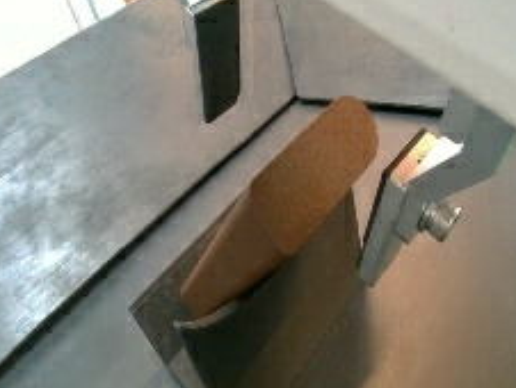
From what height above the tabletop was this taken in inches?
6.6

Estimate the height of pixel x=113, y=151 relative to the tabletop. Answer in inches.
2.4

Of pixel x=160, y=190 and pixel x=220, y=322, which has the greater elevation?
pixel x=220, y=322

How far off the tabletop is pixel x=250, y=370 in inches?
1.3

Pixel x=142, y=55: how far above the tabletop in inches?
4.1

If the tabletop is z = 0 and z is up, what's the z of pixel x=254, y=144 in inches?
0.0

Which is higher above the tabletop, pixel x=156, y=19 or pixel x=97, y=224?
pixel x=156, y=19

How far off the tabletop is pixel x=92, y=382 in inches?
0.0

